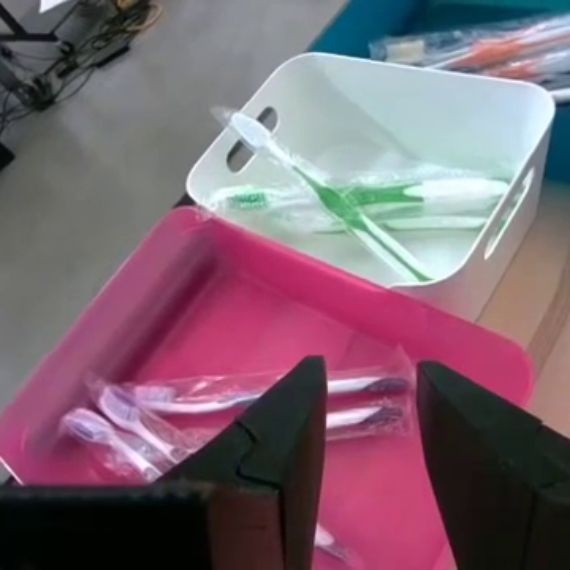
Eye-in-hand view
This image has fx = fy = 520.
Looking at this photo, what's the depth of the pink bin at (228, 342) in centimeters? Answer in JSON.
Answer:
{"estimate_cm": 35.4}
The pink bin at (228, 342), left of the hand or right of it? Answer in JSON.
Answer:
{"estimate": "left"}
